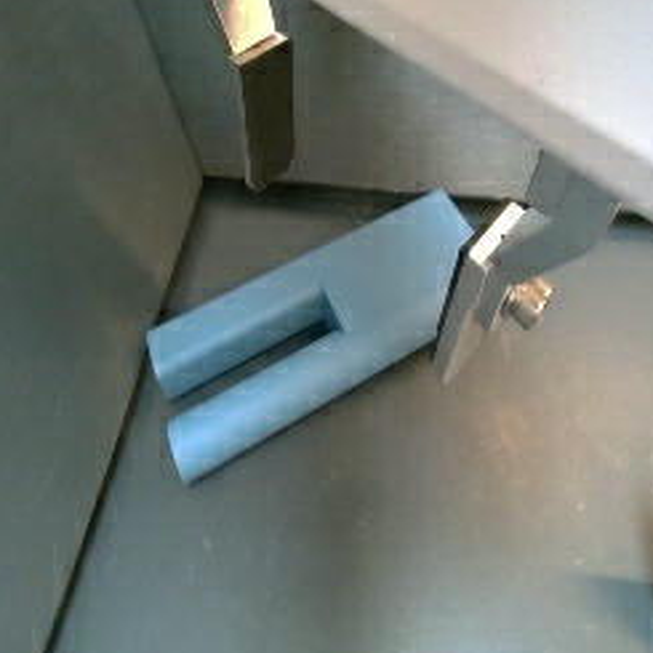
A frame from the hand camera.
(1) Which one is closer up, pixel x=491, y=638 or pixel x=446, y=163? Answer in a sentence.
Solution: Between pixel x=491, y=638 and pixel x=446, y=163, the one more in the foreground is pixel x=491, y=638.
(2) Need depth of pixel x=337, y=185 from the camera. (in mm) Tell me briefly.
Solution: The photo places pixel x=337, y=185 at a depth of 229 mm.
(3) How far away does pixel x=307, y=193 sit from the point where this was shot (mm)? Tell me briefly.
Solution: From the lens, pixel x=307, y=193 is about 240 mm away.
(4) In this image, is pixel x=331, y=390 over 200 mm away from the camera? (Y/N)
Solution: N
